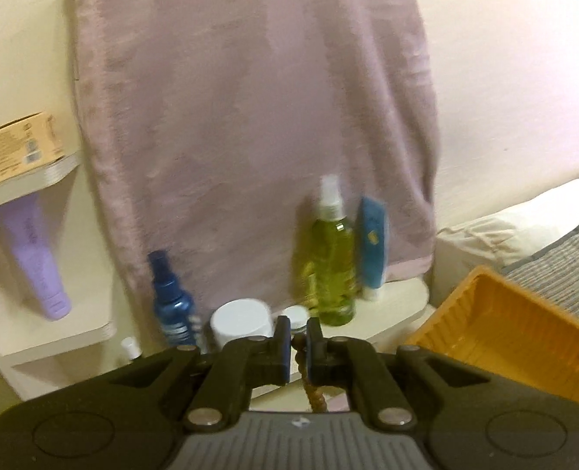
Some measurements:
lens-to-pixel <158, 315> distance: 11 inches.
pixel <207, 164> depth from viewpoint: 11 inches.
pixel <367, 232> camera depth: 15 inches.
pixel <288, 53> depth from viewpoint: 11 inches.
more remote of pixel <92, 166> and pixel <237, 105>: Pixel <237, 105>.
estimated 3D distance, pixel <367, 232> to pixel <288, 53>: 9 inches.
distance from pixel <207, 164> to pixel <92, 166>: 4 inches.
